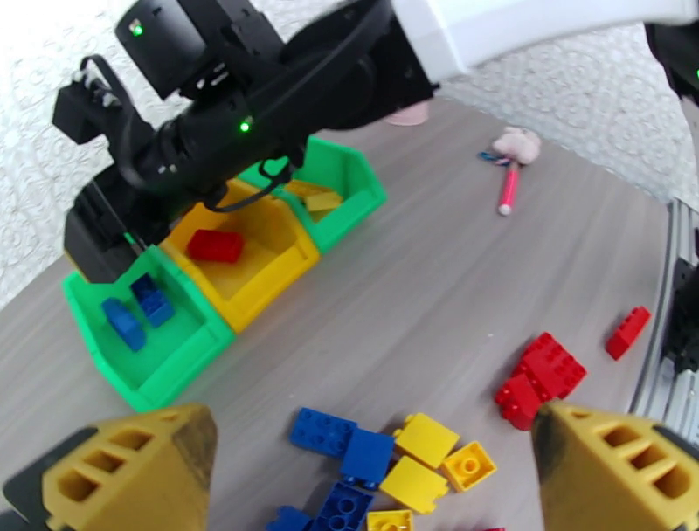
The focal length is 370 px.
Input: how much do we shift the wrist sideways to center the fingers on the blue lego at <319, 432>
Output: 3.7 cm left
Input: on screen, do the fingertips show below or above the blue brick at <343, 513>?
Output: Above
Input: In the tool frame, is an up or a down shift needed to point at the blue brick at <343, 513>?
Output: Down
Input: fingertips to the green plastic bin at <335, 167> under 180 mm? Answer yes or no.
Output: No
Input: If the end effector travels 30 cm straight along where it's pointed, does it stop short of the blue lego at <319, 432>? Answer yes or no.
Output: No
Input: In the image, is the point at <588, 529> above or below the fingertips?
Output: Below
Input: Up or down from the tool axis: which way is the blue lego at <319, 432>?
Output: Down
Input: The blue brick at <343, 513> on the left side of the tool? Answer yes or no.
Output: Yes
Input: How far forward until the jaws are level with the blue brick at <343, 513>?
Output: 4.4 cm
